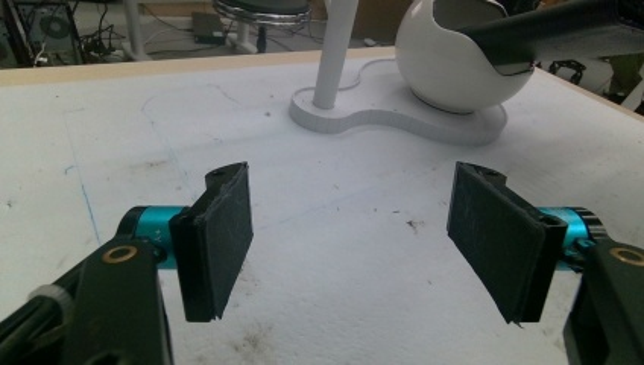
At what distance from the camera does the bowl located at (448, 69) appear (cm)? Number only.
28.7
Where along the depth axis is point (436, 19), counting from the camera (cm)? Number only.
33.0
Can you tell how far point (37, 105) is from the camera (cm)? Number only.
24.3
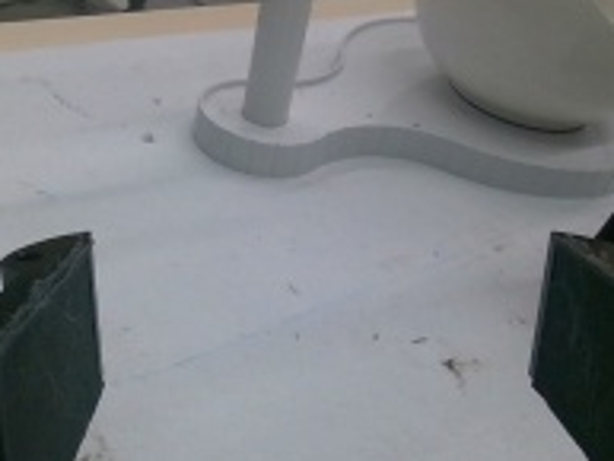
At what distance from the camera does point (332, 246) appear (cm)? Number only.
26.2
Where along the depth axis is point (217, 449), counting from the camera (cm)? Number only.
18.0
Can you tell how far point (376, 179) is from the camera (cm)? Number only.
30.6
